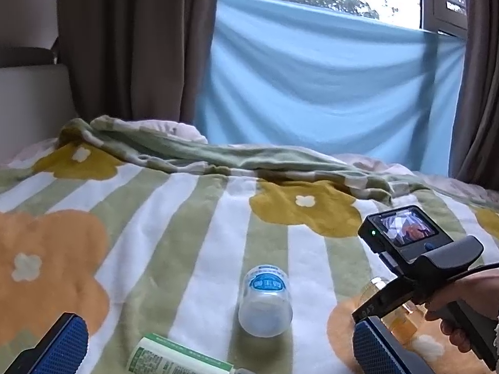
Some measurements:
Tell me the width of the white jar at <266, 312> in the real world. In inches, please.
2.2in
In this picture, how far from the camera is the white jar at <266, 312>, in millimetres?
336mm
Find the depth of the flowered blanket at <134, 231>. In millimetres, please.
510mm
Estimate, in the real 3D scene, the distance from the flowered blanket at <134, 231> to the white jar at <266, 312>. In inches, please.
10.8in
